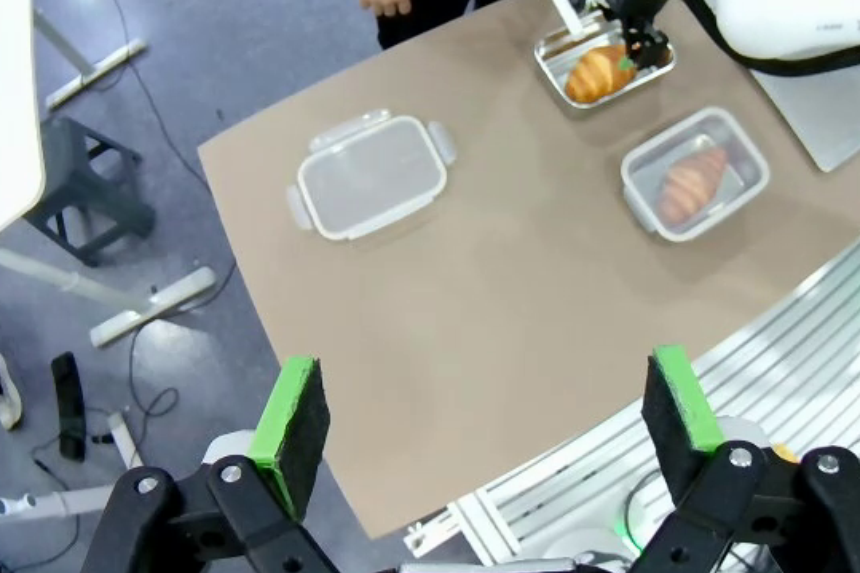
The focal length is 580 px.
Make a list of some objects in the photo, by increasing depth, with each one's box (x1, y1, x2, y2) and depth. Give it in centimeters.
croissant: [657, 147, 728, 225]; 72.7 cm
clear plastic container: [287, 110, 455, 241]; 76.9 cm
croissant: [565, 45, 635, 104]; 77.4 cm
clear plastic container: [621, 107, 771, 243]; 77.4 cm
metal tray: [535, 11, 677, 113]; 82.8 cm
dark gray stool: [26, 117, 155, 267]; 132.3 cm

